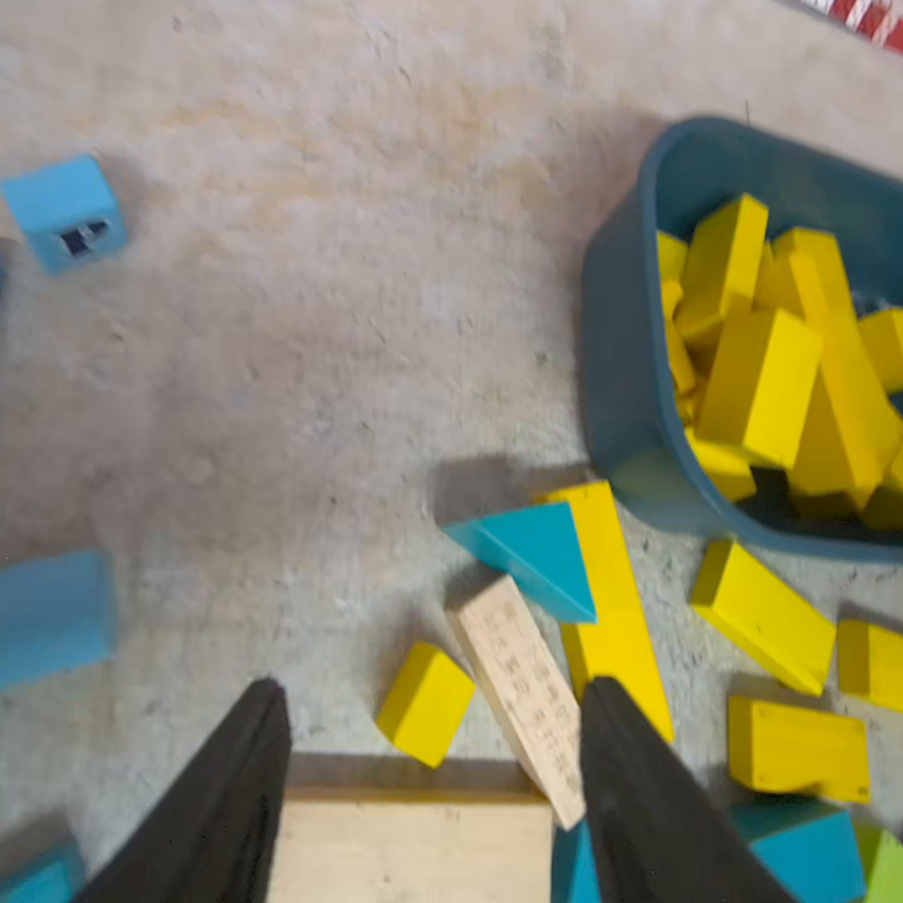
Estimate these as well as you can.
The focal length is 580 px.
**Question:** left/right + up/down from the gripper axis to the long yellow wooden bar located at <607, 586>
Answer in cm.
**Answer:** right: 6.8 cm, down: 7.7 cm

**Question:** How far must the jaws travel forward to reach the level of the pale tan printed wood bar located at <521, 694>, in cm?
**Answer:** 7.0 cm

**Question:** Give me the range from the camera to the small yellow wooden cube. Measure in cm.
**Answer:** 18.3 cm

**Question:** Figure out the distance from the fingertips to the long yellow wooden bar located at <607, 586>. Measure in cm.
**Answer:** 14.4 cm

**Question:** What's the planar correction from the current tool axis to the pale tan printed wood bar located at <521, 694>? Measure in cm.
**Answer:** right: 3.2 cm, down: 9.2 cm

